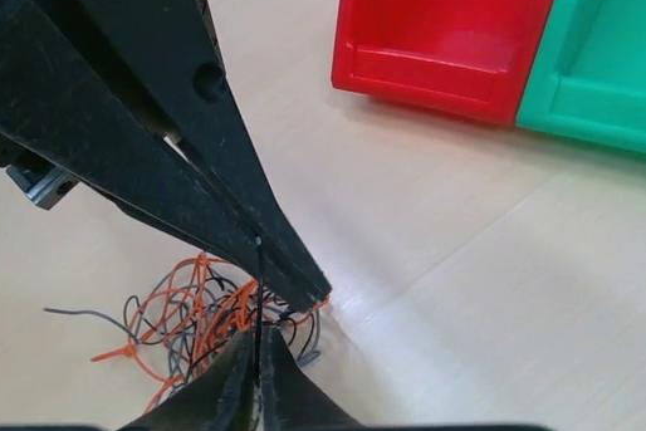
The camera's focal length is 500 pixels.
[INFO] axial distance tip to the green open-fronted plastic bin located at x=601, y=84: 150 millimeters.
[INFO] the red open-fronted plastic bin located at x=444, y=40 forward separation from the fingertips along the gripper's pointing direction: 269 millimeters.
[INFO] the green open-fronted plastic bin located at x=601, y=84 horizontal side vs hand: Right.
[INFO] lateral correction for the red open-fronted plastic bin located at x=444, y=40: Right by 126 millimeters.
